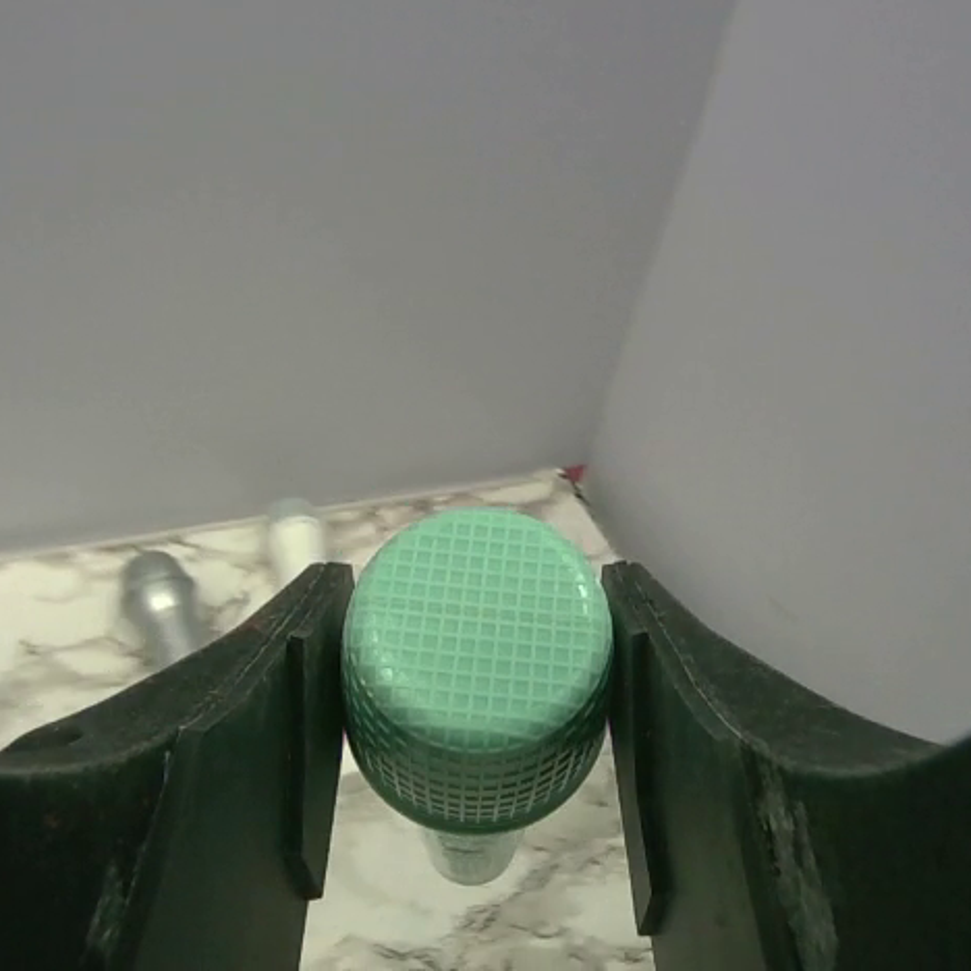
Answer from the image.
The camera is separated from the green microphone by 11 centimetres.
The green microphone has a width of 4 centimetres.
